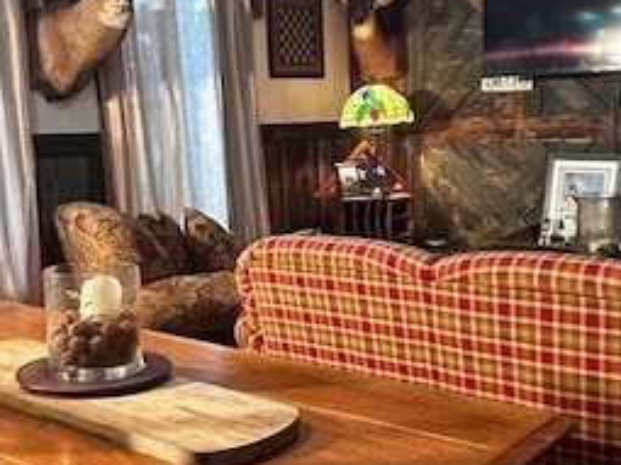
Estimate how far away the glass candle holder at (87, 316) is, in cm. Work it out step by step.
Opposite edges: (91, 268), (91, 381)
Actual size: about 22.3 cm
Size in pixels = 381 - 268 = 113 px
Focal length: about 860 px
Distance = focal length * actual size / size in pixels = 860 * 22.3 / 113 = 169.7 cm
